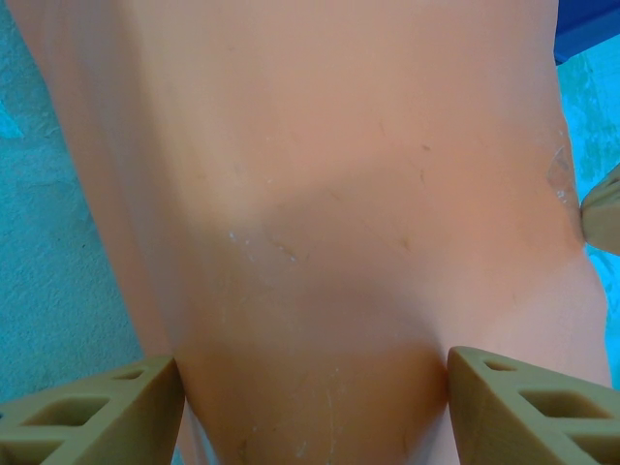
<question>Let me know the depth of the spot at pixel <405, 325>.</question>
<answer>Depth: 8 centimeters.</answer>
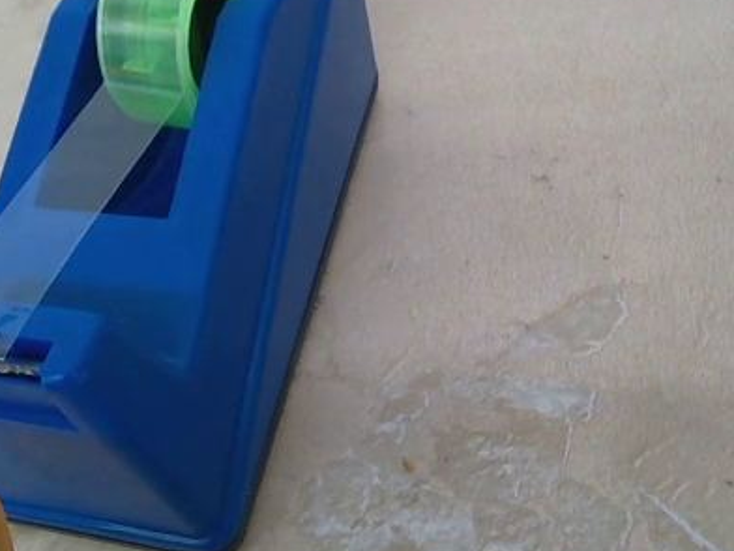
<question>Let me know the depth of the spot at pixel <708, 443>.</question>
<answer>Depth: 16 centimeters.</answer>
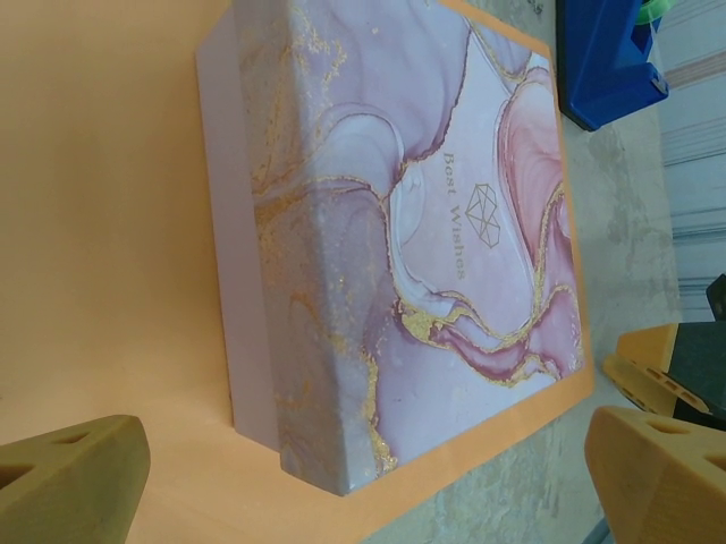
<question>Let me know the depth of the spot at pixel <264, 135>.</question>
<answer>Depth: 13 centimeters.</answer>
